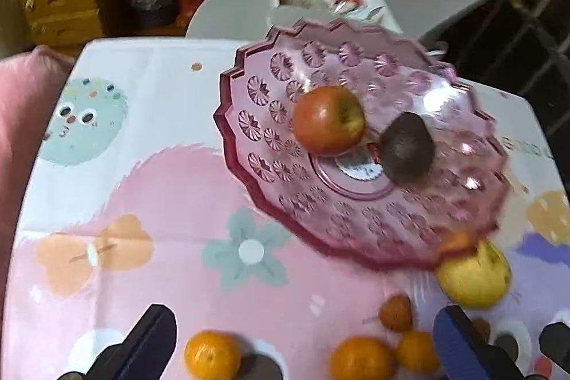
Which is narrower in reality: the apple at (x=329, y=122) or the small orange at (x=212, y=355)? the small orange
left or right: which way does the apple go to reach the small orange at (x=212, y=355)? left
In the displayed image, does the apple lie down or up relative to the small orange at (x=212, y=355)? up
Work out the camera-relative left/right, up/down and forward/back move that takes the pink fruit bowl at (x=339, y=205) to the spot where the apple at (x=329, y=122) is. I need it in cm. left by 0.9 cm, up by 7.1 cm, back by 1.9 cm
